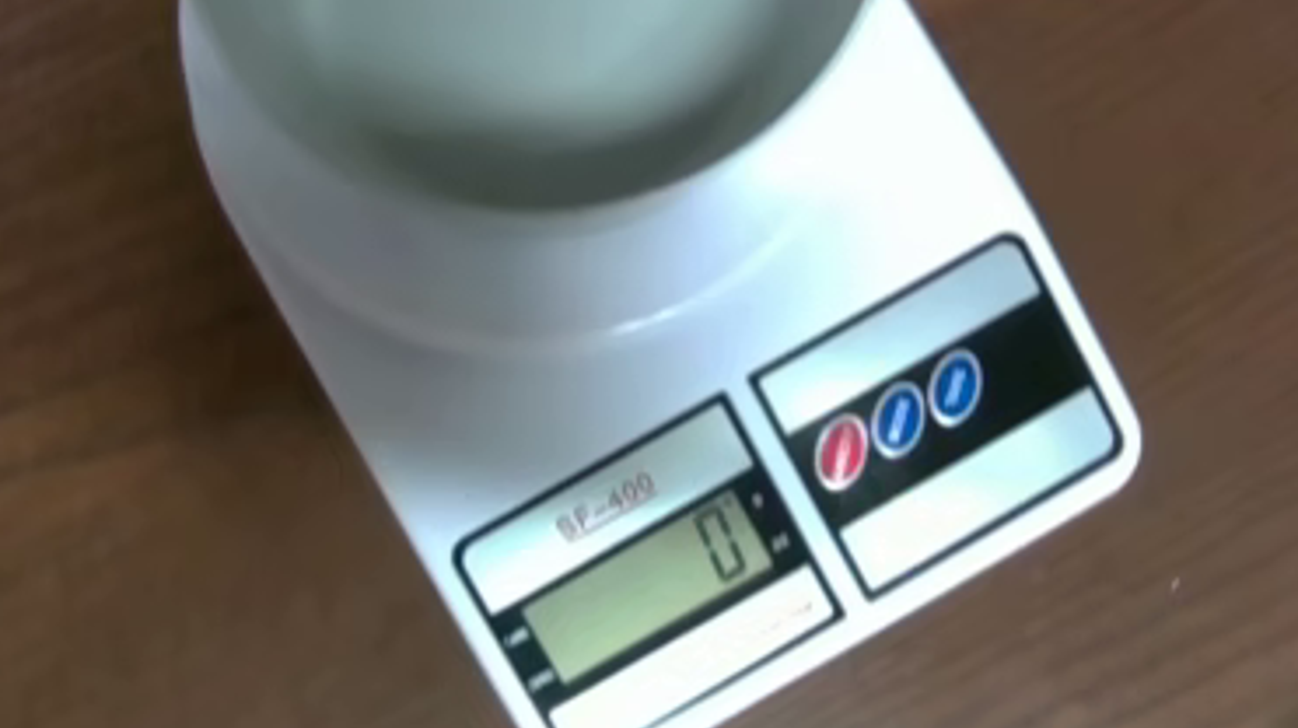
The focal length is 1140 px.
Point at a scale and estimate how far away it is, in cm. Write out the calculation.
Position in the image: (792, 411)
Endpoints: (343, 422), (953, 79)
Span in the image = sqrt((953 - 343)**2 + (422 - 79)**2) = 700 px
Real span ~ 15.2 cm
Depth = focal length * real span / span in the image = 1140 * 15.2 / 700 = 24.8 cm
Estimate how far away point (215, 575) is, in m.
0.260
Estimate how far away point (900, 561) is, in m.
0.247
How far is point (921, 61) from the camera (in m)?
0.247
